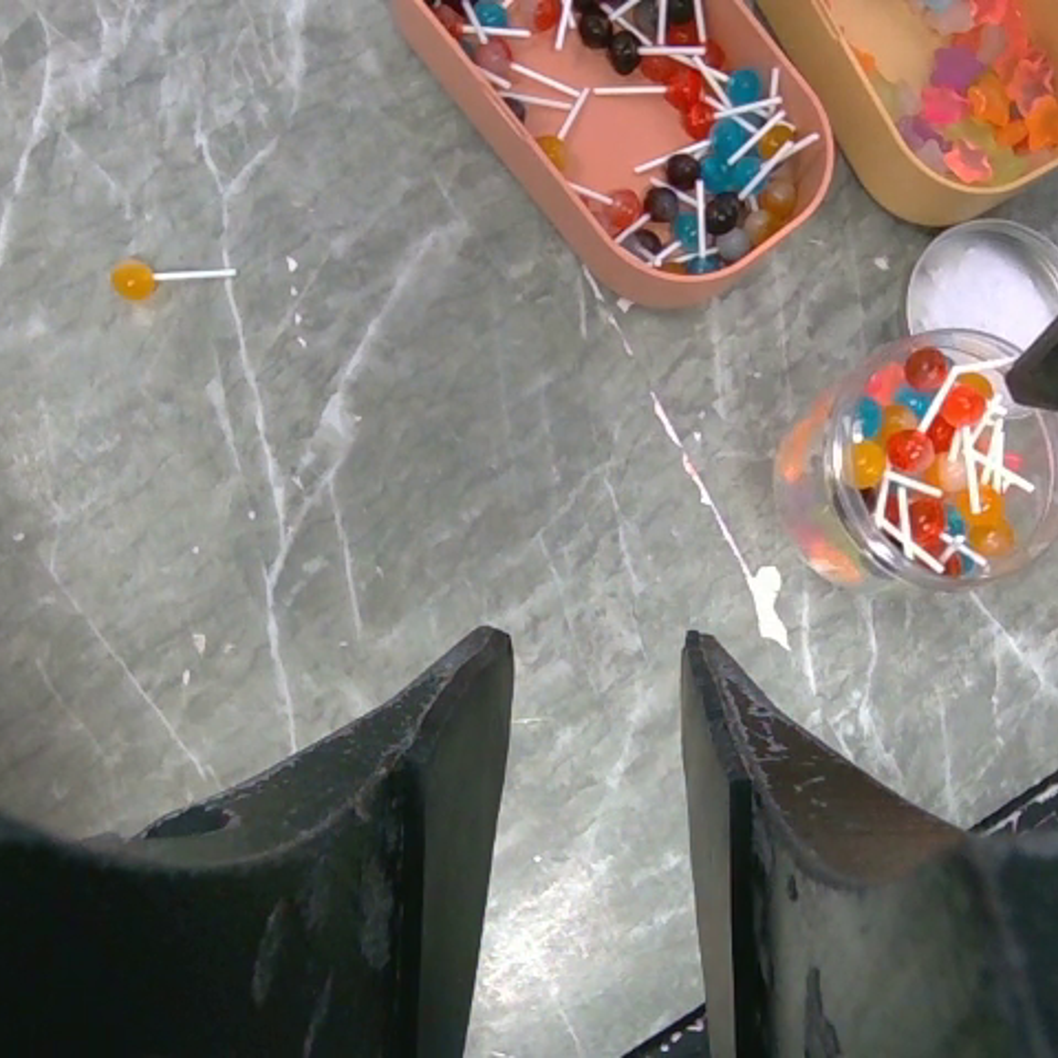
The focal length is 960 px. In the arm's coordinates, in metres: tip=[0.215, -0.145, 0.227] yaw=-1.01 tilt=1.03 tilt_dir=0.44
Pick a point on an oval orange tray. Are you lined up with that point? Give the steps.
Oval orange tray: at (523, 175)
Where the gripper would land, going straight down: (505, 654)
Offset right in the picture: about 0.000 m
Offset up in the picture: about 0.181 m
Picture right, in the arm's axes = (cos(yaw), sin(yaw)) = (cos(-1.01), sin(-1.01)) = (0.532, -0.847)
Picture up, in the arm's axes = (-sin(yaw), cos(yaw)) = (0.847, 0.532)
Move = offset right * picture right + offset up * picture up = 0.000 * (0.532, -0.847) + 0.181 * (0.847, 0.532) = (0.153, 0.096) m
Goal = tip + move = (0.215, -0.145) + (0.153, 0.096) = (0.368, -0.049) m
Distance to move = sqrt(0.153^2 + 0.096^2) = 0.181 m
Lined up (within 0.02 m)? 0.181 >= 0.02, so no
